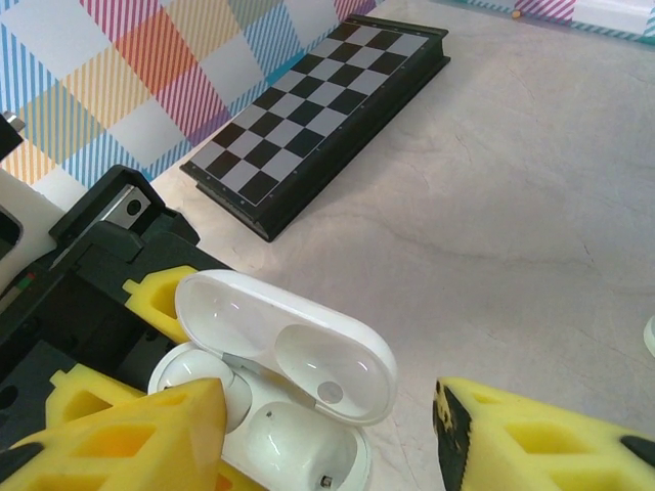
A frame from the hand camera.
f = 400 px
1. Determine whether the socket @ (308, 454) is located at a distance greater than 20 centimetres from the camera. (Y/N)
N
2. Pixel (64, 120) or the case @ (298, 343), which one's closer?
The case @ (298, 343) is closer.
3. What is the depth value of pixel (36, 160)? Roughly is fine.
I'd say 57 centimetres.
